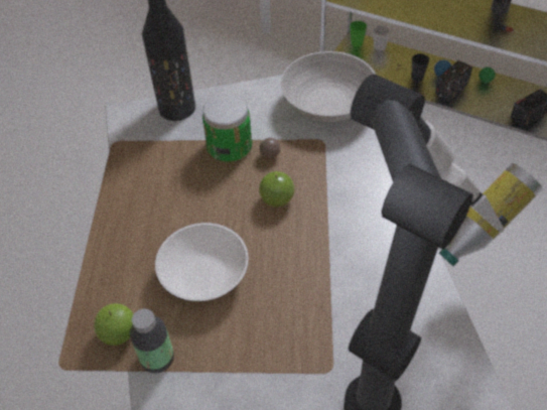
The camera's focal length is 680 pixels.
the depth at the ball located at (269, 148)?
approximately 4.0 feet
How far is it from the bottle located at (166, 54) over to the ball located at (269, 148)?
approximately 0.8 feet
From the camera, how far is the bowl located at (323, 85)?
approximately 4.5 feet
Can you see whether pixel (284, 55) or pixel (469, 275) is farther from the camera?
pixel (284, 55)
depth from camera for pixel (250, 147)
approximately 4.1 feet
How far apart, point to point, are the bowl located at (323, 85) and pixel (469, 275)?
approximately 3.0 feet
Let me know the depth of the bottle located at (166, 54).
approximately 3.9 feet
